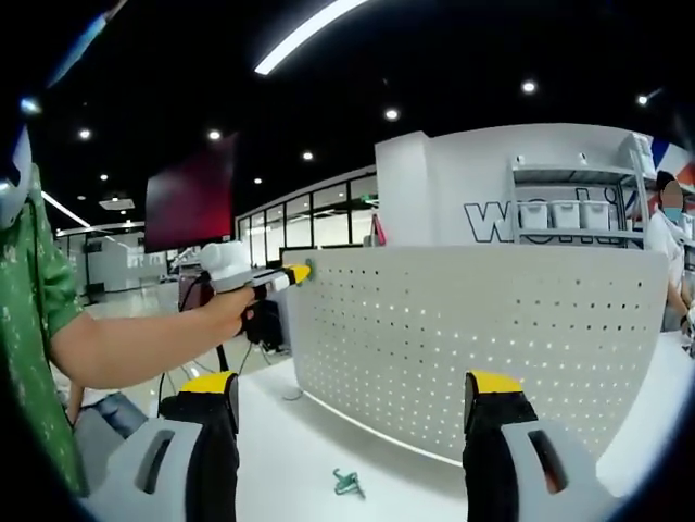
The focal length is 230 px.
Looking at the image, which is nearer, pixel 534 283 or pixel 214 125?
pixel 534 283

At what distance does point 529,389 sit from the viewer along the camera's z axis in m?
0.195

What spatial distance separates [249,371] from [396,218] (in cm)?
241.0

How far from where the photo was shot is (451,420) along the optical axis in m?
0.273

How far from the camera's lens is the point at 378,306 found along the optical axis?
35.0cm

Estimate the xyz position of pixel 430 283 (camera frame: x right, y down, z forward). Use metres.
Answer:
(0.104, 0.018, 0.290)

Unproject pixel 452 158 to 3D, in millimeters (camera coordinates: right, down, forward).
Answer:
(1244, -1368, 2396)

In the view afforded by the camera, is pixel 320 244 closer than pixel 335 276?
No

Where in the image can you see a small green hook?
(348,482)

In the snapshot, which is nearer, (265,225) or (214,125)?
(214,125)

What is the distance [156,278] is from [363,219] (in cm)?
470.1

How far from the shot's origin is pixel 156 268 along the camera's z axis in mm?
3778

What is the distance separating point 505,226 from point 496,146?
969 mm

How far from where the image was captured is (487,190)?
85.83 inches

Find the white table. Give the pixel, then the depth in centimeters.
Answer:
(293, 446), 34.1 centimeters

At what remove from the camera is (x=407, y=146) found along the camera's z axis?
8.179 ft

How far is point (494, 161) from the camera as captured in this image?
80.85 inches

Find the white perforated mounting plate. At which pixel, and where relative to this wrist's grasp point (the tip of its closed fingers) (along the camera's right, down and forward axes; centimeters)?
(467,337), offset (13.7, 3.2, 13.0)

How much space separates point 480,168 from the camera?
7.155ft

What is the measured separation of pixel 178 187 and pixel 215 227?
293mm
